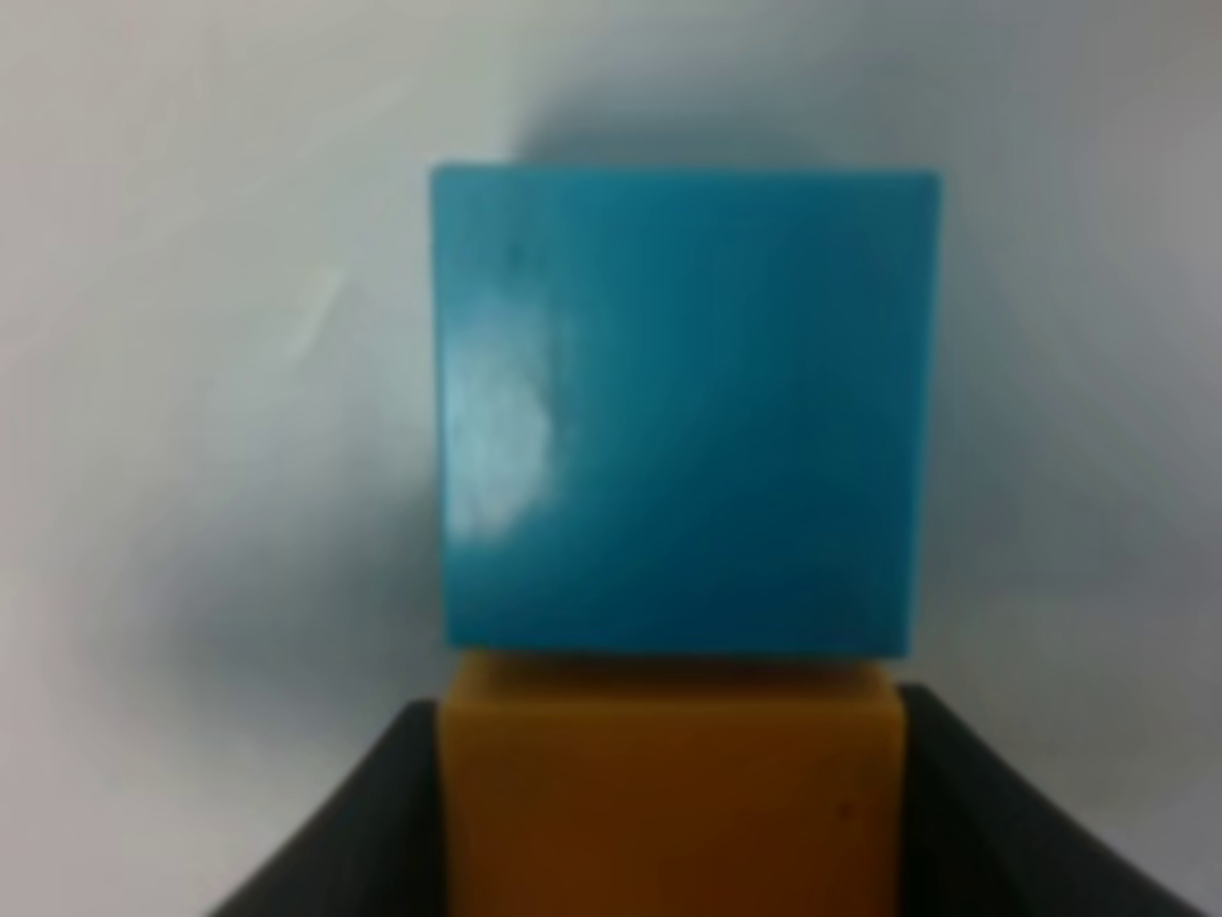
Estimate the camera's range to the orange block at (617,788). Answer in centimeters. ~10.4 cm.
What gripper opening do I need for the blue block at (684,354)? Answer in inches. ~1.6 in.
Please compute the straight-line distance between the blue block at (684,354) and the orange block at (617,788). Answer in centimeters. ~3.9 cm.
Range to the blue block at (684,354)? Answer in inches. ~3.8 in.
